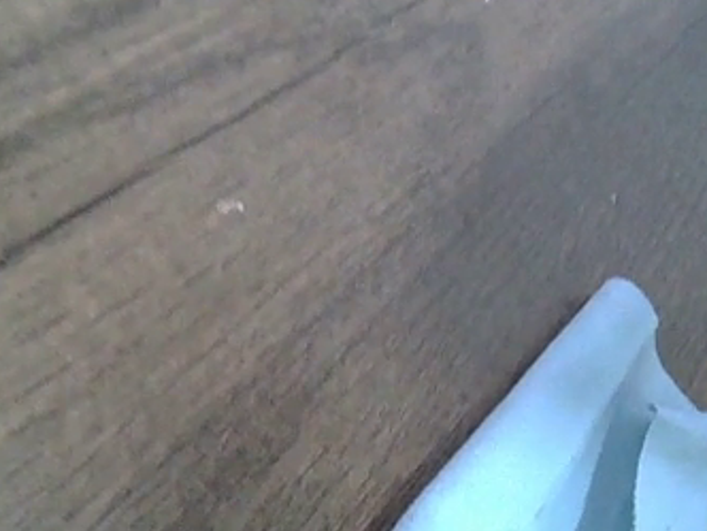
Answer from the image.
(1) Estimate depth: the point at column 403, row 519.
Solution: Estimated at 12 centimeters.
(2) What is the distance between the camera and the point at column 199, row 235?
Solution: I'd say 12 centimeters.
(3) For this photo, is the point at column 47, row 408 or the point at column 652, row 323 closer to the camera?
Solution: It's the point at column 47, row 408.
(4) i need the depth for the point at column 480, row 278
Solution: Estimated at 14 centimeters.
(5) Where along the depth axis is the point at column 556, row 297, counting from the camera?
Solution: 15 centimeters from the camera.
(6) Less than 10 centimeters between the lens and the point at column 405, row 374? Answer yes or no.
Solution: No.
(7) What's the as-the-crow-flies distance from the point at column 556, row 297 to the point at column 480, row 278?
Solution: ~2 centimeters
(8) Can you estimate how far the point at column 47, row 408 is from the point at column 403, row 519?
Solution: The distance is about 5 centimeters.
